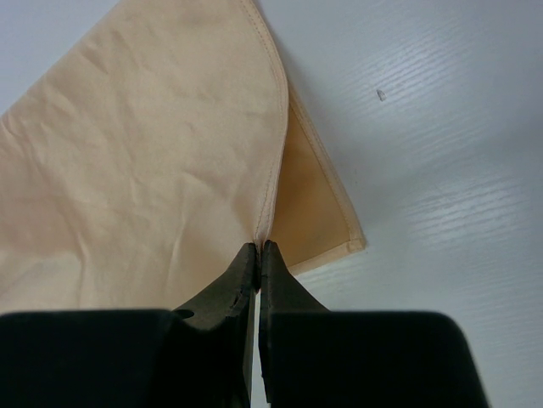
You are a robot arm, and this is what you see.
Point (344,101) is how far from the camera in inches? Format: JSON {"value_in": 8.4}
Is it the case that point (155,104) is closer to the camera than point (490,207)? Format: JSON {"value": false}
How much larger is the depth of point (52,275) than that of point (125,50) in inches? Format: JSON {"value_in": 3.0}
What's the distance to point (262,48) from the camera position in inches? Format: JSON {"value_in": 8.6}
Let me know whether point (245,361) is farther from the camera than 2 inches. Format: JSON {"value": true}
